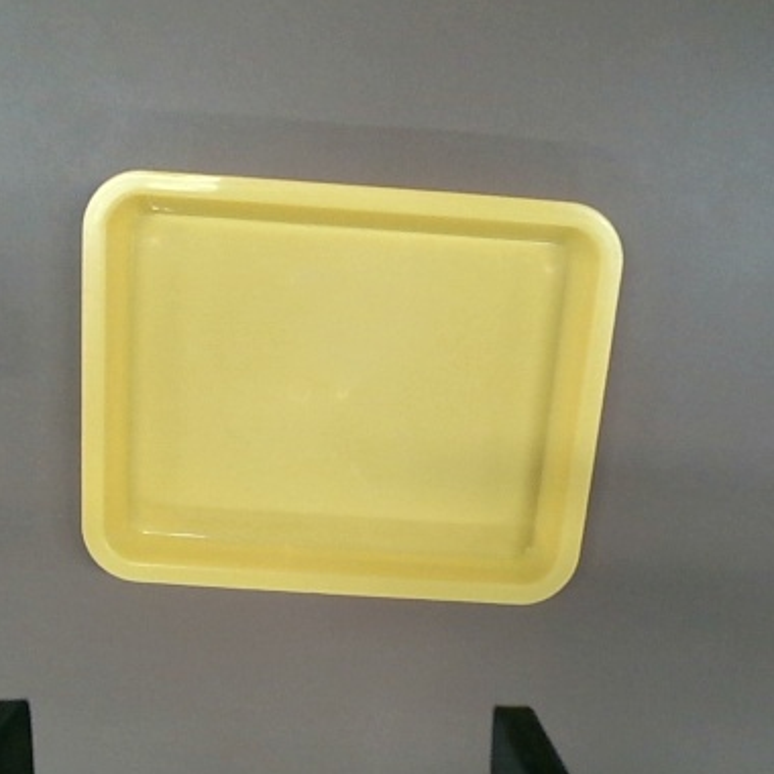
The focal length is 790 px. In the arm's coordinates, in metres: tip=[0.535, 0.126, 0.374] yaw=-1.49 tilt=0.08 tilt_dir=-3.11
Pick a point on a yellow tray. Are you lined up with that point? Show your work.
Yellow tray: at (343, 379)
Where the gripper would land: (303, 420)
Gap right in the picture ≈ 0.027 m
Gap up in the picture ≈ 0.028 m
Picture right, in the arm's axes = (cos(yaw), sin(yaw)) = (cos(-1.49), sin(-1.49)) = (0.081, -0.997)
Picture up, in the arm's axes = (-sin(yaw), cos(yaw)) = (0.997, 0.081)
Move = gap right × picture right + gap up × picture up = 0.027 × (0.081, -0.997) + 0.028 × (0.997, 0.081) = (0.030, -0.025) m
New position = tip + move = (0.535, 0.126) + (0.030, -0.025) = (0.565, 0.101) m
Length of the move = √(0.030² + (-0.025)²) = 0.039 m
Lined up (within 0.02 m)? 0.039 ≥ 0.02, so no
